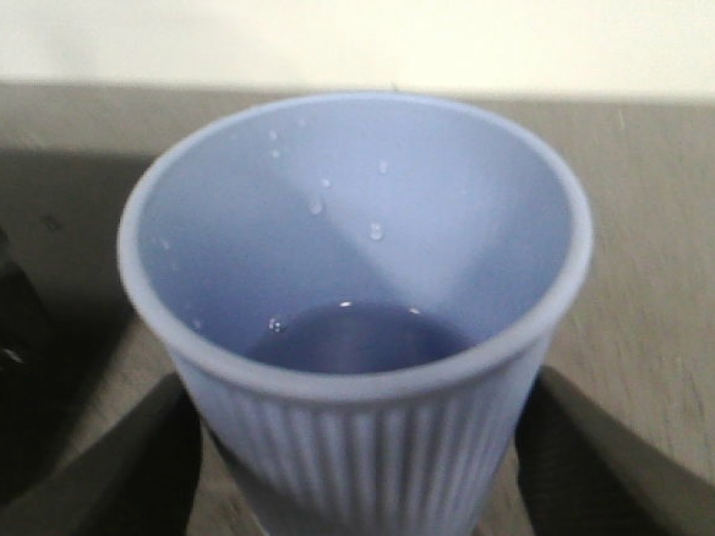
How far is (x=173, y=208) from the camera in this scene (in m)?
0.124

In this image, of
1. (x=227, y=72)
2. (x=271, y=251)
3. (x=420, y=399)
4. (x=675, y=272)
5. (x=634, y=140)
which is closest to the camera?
(x=420, y=399)

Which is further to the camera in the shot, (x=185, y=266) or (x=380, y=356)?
(x=380, y=356)

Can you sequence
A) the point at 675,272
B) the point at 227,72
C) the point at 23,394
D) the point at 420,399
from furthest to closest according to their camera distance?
the point at 227,72, the point at 675,272, the point at 23,394, the point at 420,399

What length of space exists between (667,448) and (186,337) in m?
0.209

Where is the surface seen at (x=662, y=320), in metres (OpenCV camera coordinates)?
(0.142, 0.024, 0.281)

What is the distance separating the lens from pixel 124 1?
16.16 inches

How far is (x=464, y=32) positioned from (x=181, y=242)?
339 mm

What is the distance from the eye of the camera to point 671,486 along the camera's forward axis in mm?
83

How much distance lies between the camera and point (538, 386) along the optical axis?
0.115 m

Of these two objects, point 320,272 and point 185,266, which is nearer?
point 185,266

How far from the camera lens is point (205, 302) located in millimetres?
137

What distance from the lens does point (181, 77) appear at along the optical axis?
44.3cm

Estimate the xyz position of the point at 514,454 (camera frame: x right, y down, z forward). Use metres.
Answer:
(0.021, 0.025, 0.083)

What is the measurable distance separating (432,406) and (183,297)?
0.067m

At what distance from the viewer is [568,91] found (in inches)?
17.04

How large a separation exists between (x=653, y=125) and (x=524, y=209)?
33.6cm

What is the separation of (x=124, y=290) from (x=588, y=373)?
0.716 feet

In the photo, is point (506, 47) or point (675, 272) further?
point (506, 47)

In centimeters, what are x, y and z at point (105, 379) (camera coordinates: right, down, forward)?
(-10.6, 4.7, 25.6)

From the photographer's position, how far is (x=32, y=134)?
16.71 inches

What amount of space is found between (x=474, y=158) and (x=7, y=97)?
1.499 ft

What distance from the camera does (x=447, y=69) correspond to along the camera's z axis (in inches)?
16.72
